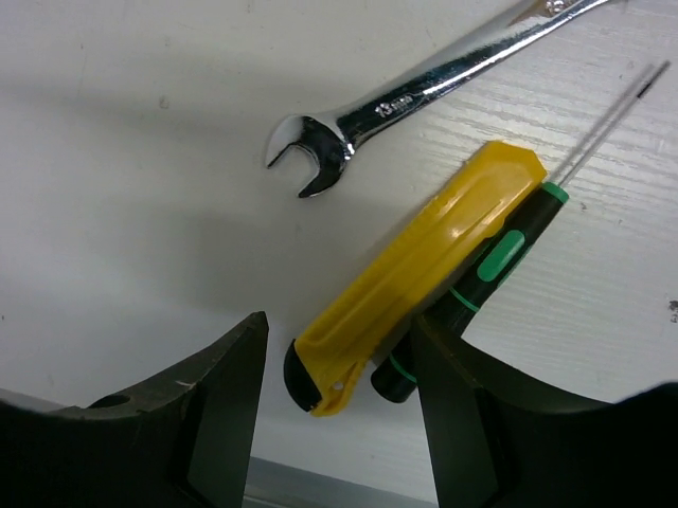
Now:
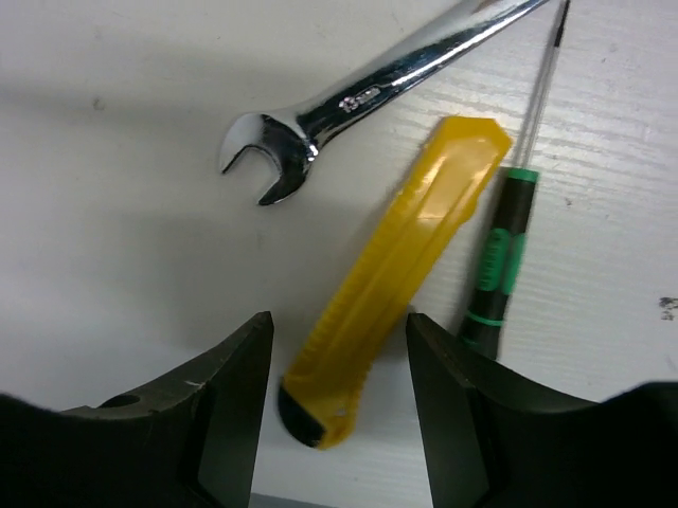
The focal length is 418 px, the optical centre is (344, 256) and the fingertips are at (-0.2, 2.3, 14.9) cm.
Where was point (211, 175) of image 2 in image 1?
[257, 168]
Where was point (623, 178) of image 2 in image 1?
[637, 186]
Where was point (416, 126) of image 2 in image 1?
[444, 131]
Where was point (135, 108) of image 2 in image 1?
[194, 108]
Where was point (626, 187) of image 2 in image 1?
[640, 195]
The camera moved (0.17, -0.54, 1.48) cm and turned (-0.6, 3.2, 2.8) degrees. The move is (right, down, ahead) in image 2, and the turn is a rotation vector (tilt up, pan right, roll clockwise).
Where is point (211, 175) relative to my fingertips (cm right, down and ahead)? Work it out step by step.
In image 1: (257, 168)
Lens distortion: small
Without the rotation = (257, 168) rotated by (0.6, -3.2, -2.8) degrees = (228, 167)
Shift in x = 228 - 211 = 17 px
Pixels from centre = 228 - 344 = -116 px
Depth = (focal length * move right - pixels from centre * move ahead) / shift = (418 * 0.17 - (-116) * 1.48) / 17 = (71.06 - (-171.68)) / 17 = 242.74 / 17 = 14.3 cm
Right of the camera = (x - centre x) * depth / focal length = (211 - 344) * 14.3 / 418 = -4.5 cm
Down from the camera = (y - centre y) * depth / focal length = (175 - 256) * 14.3 / 418 = -2.8 cm
Offset = (right, down, depth) - fingertips = (-4.5, -2.8, 14.3) - (-0.2, 2.3, 14.9) = (-4.3, -5.1, -0.6) cm
Is that point where the fingertips would close? no
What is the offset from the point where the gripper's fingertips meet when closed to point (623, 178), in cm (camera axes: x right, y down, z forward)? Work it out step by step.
In image 1: (637, 186)
Lens distortion: small
Without the rotation = (637, 186) rotated by (0.6, -3.2, -2.8) degrees = (600, 171)
Shift in x = 600 - 623 = -23 px
Pixels from centre = 600 - 344 = 256 px
Depth = (focal length * move right - pixels from centre * move ahead) / shift = (418 * 0.17 - 256 * 1.48) / (-23) = (71.06 - 378.88) / (-23) = -307.82 / (-23) = 13.4 cm
Right of the camera ~ 9.1 cm
Down from the camera ~ -2.6 cm
Offset = (right, down, depth) - fingertips = (9.1, -2.6, 13.4) - (-0.2, 2.3, 14.9) = (9.3, -4.9, -1.5) cm
Is that point where the fingertips would close? no
